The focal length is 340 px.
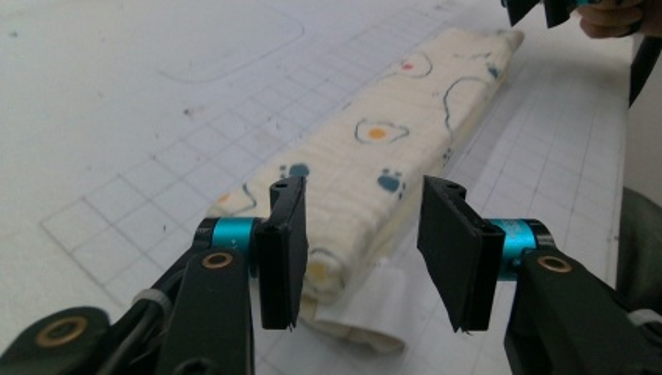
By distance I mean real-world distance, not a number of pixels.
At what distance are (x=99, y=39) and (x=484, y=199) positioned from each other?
0.995 ft

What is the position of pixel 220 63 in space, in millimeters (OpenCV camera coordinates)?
(-84, -96, 262)

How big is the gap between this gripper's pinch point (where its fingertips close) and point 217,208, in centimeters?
6.3

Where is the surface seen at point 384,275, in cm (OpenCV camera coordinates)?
(2.4, 3.8, 14.5)

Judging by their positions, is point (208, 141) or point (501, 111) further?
point (501, 111)

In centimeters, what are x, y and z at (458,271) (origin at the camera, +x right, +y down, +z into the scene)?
(3.0, 2.0, 7.8)

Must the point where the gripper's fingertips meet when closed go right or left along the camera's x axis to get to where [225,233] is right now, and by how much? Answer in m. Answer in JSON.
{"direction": "left", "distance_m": 0.034}

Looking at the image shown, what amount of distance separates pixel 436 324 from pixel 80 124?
0.22 m

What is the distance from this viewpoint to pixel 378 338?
0.13m

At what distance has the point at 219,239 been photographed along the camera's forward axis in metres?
0.08

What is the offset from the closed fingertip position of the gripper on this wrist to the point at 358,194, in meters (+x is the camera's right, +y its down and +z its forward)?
(0.002, -0.003, 0.042)

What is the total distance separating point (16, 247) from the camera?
0.14m

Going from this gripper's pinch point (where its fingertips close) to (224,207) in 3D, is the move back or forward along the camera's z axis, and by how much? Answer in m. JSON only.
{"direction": "forward", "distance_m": 0.026}

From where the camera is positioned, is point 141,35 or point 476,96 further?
point 141,35

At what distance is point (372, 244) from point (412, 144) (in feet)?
0.22

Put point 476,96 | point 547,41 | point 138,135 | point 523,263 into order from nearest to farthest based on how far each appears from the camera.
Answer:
point 523,263 < point 138,135 < point 476,96 < point 547,41

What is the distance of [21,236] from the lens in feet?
0.48

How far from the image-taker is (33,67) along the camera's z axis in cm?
22.5

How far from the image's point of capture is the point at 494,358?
0.457 ft

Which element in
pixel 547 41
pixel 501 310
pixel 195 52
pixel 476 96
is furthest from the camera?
pixel 547 41

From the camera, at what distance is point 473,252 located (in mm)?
71

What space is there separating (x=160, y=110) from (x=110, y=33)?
4.41 inches

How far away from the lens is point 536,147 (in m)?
0.25

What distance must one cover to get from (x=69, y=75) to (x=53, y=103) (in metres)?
0.03

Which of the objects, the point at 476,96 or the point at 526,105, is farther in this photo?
the point at 526,105

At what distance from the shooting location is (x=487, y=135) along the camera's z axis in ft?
0.82

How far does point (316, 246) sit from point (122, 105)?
17.2cm
